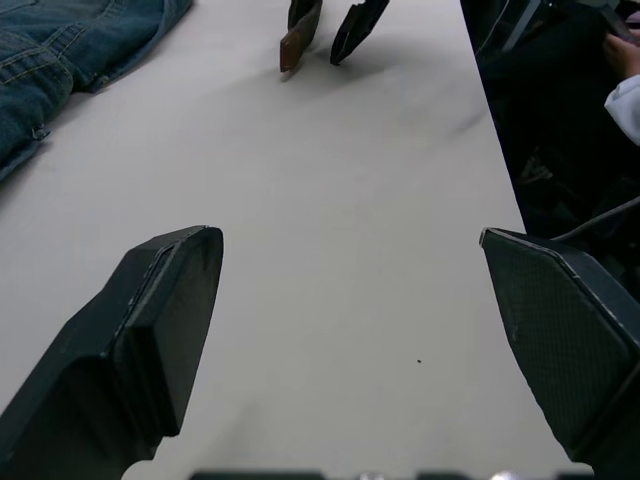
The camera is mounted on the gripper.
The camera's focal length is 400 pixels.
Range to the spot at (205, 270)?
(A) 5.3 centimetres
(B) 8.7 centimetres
B
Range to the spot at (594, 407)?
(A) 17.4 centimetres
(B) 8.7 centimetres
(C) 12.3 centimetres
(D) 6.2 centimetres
D
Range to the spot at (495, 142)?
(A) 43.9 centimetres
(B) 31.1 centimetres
B
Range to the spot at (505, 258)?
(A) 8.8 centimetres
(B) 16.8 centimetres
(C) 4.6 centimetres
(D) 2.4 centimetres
A
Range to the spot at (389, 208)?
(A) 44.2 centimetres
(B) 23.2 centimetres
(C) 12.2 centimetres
B
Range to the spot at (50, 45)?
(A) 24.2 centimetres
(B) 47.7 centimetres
A
